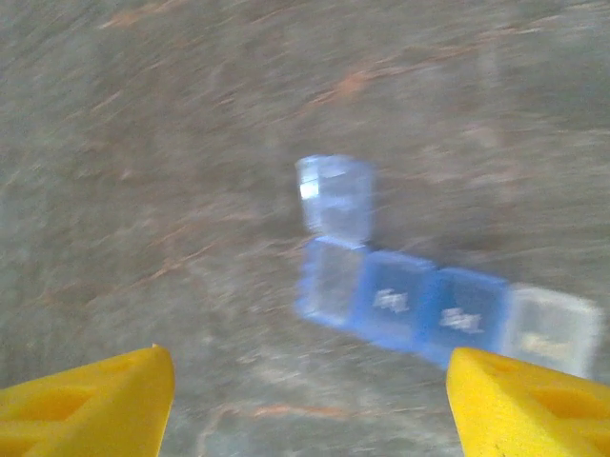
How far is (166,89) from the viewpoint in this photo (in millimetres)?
229

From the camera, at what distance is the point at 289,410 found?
0.202 m

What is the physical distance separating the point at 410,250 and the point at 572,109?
0.285ft

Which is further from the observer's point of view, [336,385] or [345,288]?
[336,385]

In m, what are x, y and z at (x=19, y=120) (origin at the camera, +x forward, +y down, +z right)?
(0.286, -0.082, -0.225)

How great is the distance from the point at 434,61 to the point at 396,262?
0.093 m

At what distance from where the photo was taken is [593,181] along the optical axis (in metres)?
0.147

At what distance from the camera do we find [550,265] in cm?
15.3

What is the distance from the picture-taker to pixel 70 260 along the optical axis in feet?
0.880

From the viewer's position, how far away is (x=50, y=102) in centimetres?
27.2

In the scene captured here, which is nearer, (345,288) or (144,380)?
(144,380)

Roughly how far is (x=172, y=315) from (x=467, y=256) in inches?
6.90

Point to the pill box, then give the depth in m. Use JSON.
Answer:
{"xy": [419, 305], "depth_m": 0.152}

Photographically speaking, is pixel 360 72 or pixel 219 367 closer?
pixel 360 72

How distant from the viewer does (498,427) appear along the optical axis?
0.232ft

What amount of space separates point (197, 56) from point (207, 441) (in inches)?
9.11

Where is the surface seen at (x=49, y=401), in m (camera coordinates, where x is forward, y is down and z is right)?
(0.069, 0.033, -0.049)

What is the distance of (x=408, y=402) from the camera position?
0.580 feet
